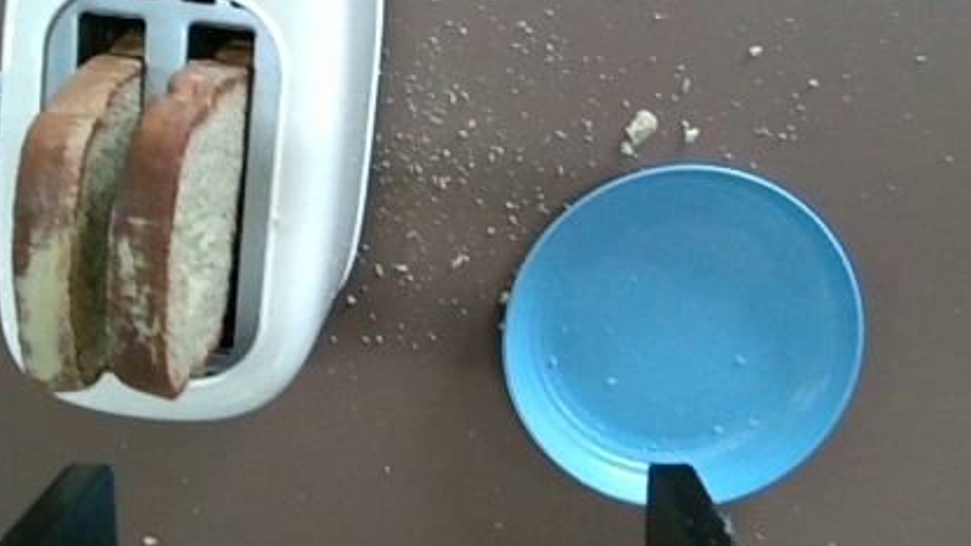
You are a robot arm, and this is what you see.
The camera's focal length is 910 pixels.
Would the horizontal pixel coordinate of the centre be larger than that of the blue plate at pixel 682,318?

no

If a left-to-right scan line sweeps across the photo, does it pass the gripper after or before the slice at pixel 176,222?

after

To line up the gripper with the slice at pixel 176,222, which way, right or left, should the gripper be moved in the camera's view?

left

